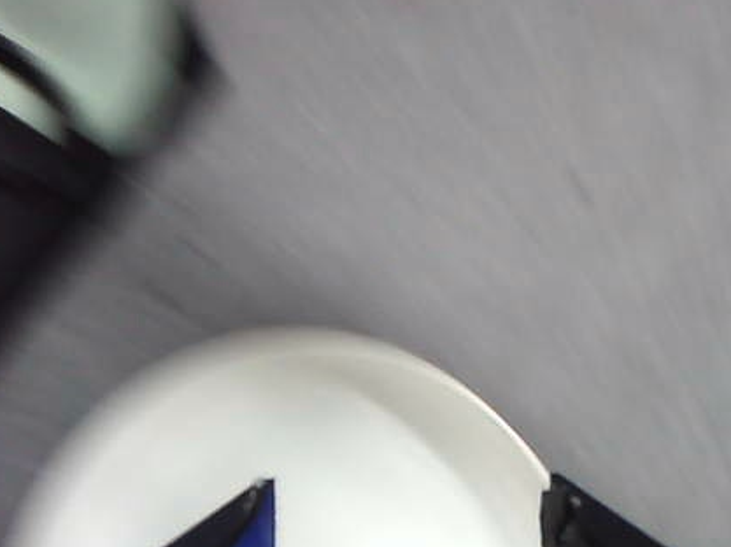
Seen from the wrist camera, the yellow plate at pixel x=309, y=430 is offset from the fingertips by 4.1 cm left.
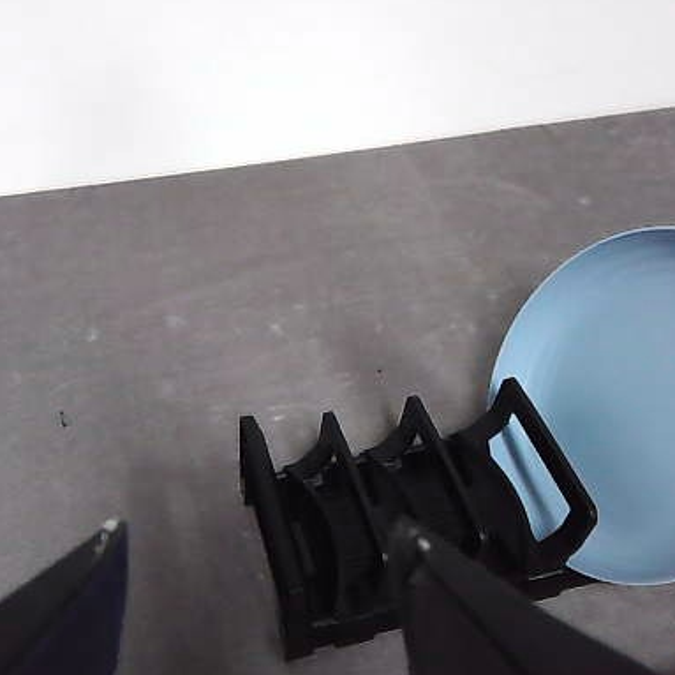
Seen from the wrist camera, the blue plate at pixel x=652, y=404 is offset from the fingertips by 22.9 cm right.
